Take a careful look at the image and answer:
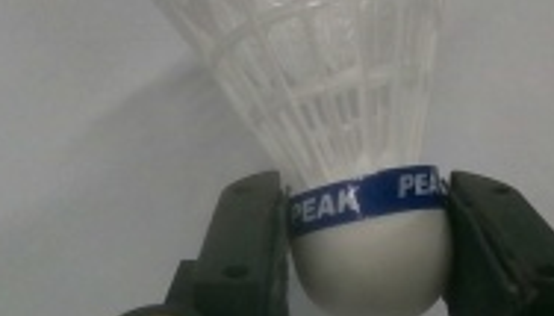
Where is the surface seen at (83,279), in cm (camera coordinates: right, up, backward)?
(-3.9, -2.5, -13.1)

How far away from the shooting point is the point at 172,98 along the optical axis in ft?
0.504

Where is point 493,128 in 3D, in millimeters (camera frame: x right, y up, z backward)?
(58, 8, -169)

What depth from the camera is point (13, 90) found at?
0.481ft

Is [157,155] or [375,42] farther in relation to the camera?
[157,155]

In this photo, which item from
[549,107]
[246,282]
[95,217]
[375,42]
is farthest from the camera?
[549,107]

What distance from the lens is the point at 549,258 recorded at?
3.00 inches

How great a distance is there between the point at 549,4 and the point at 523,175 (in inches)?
2.47

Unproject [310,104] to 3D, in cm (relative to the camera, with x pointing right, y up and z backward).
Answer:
(0.5, 0.8, -9.6)

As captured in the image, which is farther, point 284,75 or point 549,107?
point 549,107

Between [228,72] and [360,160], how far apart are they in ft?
0.083

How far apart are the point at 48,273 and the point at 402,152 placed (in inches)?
3.04

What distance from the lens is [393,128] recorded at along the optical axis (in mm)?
96

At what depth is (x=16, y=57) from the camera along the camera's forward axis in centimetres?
15.0

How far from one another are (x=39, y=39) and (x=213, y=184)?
5.4 centimetres

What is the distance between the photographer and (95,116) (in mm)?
148

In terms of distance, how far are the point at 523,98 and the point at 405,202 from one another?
10.1cm

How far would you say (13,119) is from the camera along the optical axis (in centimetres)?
14.3

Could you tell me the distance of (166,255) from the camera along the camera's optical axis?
136mm

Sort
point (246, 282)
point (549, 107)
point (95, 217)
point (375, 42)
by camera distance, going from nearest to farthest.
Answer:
1. point (246, 282)
2. point (375, 42)
3. point (95, 217)
4. point (549, 107)

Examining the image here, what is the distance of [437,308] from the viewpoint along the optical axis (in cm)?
14.3

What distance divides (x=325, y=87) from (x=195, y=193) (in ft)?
0.189

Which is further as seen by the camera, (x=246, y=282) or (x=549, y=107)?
(x=549, y=107)
